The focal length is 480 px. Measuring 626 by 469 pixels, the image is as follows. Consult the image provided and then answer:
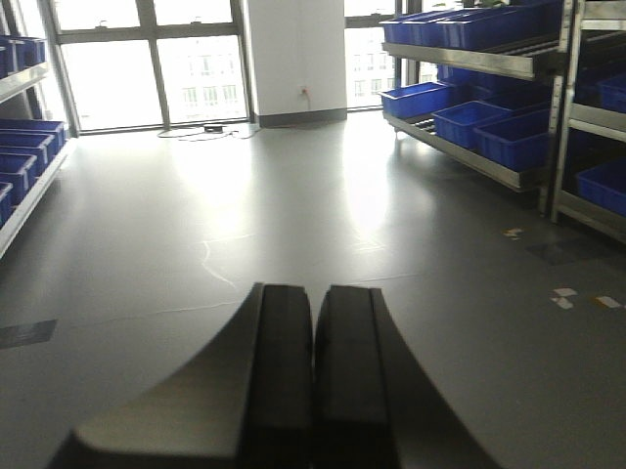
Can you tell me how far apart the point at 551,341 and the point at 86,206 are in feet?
8.183

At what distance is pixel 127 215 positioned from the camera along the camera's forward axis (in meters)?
2.716

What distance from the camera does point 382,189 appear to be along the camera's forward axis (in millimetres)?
2774

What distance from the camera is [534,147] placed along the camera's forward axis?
2.405 m

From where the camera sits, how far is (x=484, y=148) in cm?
263.0

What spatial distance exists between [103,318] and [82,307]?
0.458ft

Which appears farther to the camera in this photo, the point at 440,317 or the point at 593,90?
the point at 593,90

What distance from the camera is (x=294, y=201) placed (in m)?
2.719

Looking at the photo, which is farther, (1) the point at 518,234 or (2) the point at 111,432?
(1) the point at 518,234

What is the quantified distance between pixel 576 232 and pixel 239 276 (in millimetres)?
1457

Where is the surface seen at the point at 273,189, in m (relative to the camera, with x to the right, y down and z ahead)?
(-0.179, -0.153, 2.924)

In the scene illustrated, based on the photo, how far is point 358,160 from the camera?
10.580 feet

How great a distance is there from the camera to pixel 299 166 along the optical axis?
3.221m

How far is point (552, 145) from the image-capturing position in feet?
7.487

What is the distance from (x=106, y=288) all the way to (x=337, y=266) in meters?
0.969

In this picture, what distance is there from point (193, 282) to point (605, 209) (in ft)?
5.962

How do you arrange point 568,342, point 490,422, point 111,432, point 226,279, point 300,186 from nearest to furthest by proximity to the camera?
point 111,432, point 490,422, point 568,342, point 226,279, point 300,186

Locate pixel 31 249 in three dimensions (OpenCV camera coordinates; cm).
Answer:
(-134.1, 17.4, 241.4)

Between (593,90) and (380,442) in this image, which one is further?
(593,90)

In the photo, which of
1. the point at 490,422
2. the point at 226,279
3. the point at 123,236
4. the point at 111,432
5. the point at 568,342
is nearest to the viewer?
the point at 111,432

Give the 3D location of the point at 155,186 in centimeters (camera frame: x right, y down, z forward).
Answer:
(-94.3, -18.0, 309.5)

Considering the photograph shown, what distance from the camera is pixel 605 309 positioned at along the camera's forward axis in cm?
161.6

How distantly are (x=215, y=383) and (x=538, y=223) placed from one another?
7.785ft
